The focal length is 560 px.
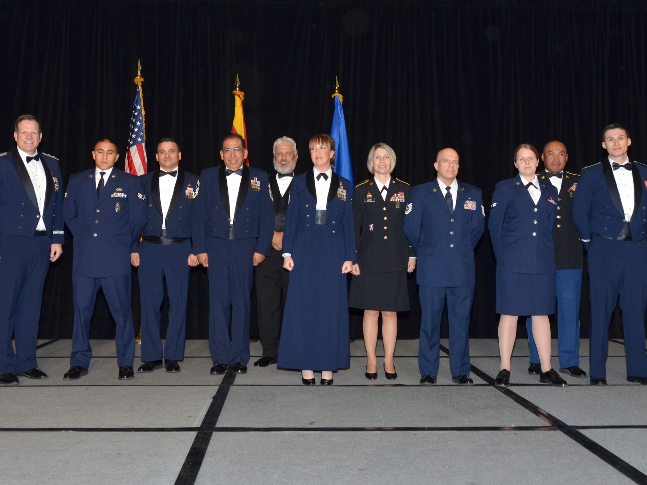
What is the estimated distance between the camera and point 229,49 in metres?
5.87

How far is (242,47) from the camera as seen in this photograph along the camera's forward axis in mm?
5897

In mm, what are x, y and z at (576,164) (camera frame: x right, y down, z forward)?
(2690, -826, 6052)

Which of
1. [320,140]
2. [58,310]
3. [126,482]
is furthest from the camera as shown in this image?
[58,310]

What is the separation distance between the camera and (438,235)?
370 cm

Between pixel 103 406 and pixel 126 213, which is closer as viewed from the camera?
pixel 103 406

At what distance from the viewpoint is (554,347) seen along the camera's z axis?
5293 millimetres

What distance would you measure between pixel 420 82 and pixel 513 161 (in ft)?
4.20

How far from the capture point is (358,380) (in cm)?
376

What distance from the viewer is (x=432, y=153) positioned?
5964 millimetres

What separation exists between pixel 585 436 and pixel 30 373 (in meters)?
3.37

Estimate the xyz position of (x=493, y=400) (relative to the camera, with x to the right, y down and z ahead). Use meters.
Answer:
(0.97, 0.90, 3.24)

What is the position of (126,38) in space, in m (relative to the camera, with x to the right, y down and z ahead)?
(-2.05, -2.13, 5.84)

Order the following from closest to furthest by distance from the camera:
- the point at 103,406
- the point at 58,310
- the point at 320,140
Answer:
the point at 103,406, the point at 320,140, the point at 58,310

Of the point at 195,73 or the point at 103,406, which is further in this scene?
the point at 195,73

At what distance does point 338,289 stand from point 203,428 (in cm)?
136

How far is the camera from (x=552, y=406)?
3110mm

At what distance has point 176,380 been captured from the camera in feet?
12.2

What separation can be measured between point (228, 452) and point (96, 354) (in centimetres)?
287

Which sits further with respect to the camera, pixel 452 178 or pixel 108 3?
pixel 108 3

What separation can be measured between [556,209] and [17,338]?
3718mm

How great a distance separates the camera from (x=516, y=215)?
3716mm

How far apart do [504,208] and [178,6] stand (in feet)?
13.5
